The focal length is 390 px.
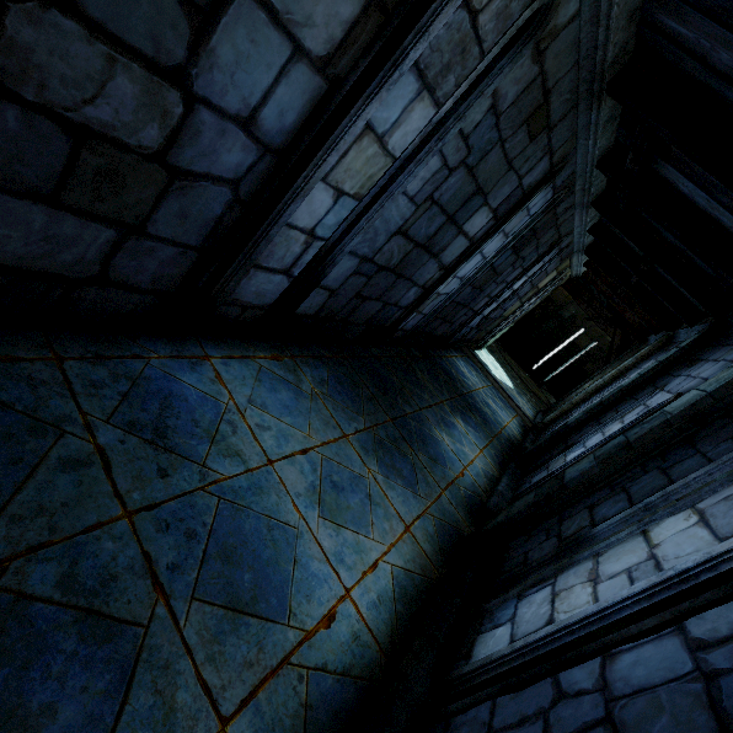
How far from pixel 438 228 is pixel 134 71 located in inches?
139

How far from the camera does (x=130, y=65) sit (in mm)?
1700

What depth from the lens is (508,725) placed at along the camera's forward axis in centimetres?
180

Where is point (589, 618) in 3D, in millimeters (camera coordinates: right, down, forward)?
(1160, 1305, 2060)

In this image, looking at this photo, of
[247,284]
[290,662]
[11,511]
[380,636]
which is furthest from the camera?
[247,284]

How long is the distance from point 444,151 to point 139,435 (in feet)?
11.0

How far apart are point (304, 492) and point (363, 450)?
1.10 meters

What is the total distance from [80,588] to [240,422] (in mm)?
1472

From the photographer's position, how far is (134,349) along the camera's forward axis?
9.20 ft

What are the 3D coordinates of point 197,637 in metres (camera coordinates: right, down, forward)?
(-0.81, 1.30, 1.91)

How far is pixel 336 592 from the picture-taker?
8.73 feet

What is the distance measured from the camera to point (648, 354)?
31.3 feet

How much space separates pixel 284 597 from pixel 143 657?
2.67ft

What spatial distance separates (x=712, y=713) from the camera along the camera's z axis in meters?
1.23

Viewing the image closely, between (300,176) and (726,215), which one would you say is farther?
(726,215)

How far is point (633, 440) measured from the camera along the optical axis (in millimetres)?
3659

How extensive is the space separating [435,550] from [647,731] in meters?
2.55

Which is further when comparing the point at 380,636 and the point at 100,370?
the point at 380,636

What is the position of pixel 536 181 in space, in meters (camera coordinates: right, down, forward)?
(2.31, -2.51, 5.26)

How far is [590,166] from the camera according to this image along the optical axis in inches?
226

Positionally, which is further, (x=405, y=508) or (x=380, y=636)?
(x=405, y=508)

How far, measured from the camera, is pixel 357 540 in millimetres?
3129

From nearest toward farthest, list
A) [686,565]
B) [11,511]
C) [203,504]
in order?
[11,511] → [686,565] → [203,504]
